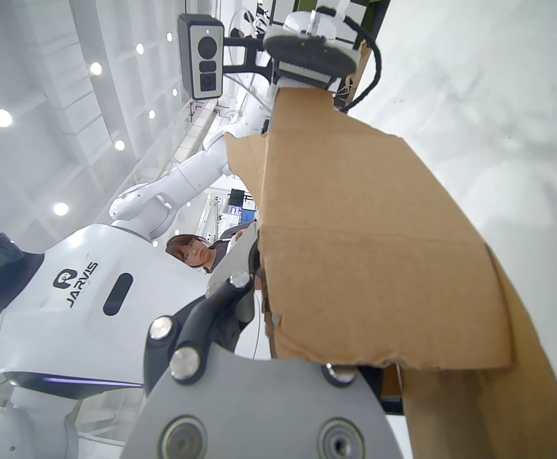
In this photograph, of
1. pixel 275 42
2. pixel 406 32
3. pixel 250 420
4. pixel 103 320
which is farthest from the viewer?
pixel 406 32

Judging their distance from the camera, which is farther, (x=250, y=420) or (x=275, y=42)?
(x=275, y=42)

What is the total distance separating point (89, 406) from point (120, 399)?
55.3 centimetres

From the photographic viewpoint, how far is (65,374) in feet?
0.851

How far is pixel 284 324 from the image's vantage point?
0.062m

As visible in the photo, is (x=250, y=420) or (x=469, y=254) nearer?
(x=250, y=420)

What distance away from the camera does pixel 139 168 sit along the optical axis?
525.7 cm

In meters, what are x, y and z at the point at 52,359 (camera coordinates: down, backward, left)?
(0.194, -0.255, 0.303)

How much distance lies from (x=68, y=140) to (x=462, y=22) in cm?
556.5

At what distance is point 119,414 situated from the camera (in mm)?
3744

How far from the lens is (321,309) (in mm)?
65

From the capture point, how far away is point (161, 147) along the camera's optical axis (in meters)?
5.740

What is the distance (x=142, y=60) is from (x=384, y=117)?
6.484 meters

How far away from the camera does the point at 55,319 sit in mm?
266

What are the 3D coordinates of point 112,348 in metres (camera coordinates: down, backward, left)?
(0.195, -0.294, 0.238)

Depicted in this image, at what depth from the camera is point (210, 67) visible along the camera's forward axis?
0.188 m

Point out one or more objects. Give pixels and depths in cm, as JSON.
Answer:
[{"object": "carton", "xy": [370, 260], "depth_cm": 7.5}]

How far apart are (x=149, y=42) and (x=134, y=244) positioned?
668.8 centimetres
